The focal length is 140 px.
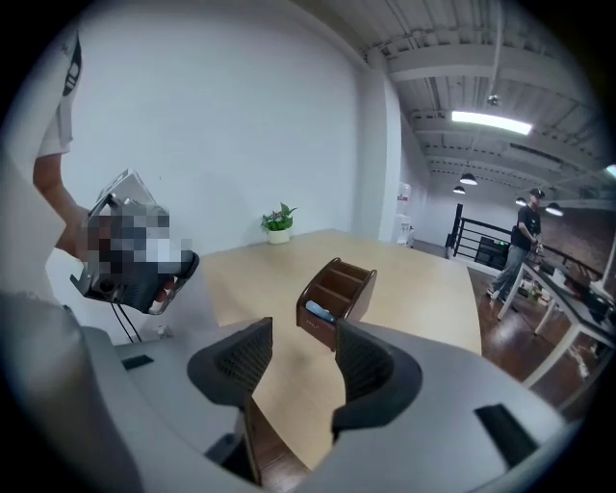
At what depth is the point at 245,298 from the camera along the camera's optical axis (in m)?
0.366

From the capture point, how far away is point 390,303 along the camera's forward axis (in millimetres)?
343

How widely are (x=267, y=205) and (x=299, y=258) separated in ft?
1.238

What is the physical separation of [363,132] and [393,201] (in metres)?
0.775

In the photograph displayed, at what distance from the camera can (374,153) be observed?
1.154 meters

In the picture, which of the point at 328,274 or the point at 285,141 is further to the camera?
the point at 285,141

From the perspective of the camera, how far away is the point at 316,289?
0.872 feet

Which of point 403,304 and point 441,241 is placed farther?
point 441,241

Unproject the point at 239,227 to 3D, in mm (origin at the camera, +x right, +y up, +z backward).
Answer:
(-349, 102, -710)

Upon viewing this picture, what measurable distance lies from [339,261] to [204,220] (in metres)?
0.627

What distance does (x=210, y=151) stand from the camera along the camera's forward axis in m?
0.511

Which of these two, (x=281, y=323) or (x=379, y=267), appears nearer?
(x=281, y=323)

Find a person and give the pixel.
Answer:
(528, 232)

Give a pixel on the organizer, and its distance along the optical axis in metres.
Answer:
[337, 289], 0.267 metres

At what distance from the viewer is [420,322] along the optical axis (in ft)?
0.887

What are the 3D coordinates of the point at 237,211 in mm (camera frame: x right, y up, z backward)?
(-348, 182, -681)

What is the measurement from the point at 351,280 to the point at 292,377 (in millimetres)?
193

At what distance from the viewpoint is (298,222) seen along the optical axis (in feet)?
3.158

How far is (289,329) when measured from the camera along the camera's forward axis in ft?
0.907
